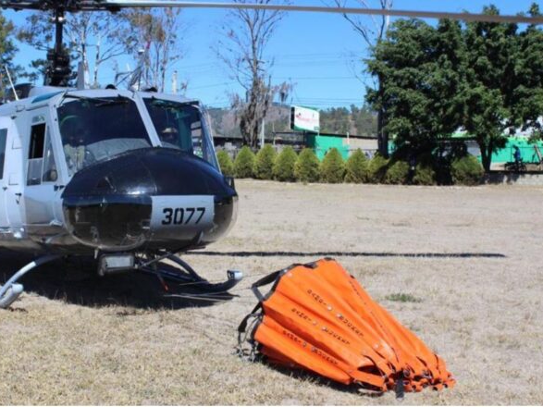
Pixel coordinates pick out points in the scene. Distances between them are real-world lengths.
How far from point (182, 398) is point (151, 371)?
612mm

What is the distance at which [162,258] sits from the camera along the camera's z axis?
6.70m

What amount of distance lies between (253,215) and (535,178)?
23.1 metres

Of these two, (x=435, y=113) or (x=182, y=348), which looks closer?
(x=182, y=348)

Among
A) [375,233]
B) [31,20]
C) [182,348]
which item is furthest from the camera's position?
[31,20]

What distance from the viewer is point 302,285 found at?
5096 millimetres

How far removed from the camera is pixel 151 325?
6.51 meters

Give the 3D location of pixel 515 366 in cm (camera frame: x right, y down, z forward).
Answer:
(195, 130, 545)

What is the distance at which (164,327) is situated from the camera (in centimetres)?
642

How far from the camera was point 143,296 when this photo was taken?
26.0 ft

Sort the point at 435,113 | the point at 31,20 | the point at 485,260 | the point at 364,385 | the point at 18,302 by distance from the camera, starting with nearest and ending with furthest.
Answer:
the point at 364,385 → the point at 18,302 → the point at 485,260 → the point at 435,113 → the point at 31,20

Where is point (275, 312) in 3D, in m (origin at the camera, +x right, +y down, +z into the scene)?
(0.03, 0.82, 5.07)

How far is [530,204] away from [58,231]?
20005mm

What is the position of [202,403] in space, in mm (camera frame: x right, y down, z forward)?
(-465, 1340, 4463)

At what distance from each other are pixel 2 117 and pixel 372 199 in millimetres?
19045

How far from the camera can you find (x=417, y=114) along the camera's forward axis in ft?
116

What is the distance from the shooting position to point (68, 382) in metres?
4.75

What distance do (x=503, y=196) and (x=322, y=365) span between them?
2503 centimetres

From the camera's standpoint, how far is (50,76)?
8.64 m

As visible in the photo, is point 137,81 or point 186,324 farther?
point 137,81

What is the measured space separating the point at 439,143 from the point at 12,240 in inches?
1280

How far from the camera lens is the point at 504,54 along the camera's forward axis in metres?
35.2

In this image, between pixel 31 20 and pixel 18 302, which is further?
pixel 31 20
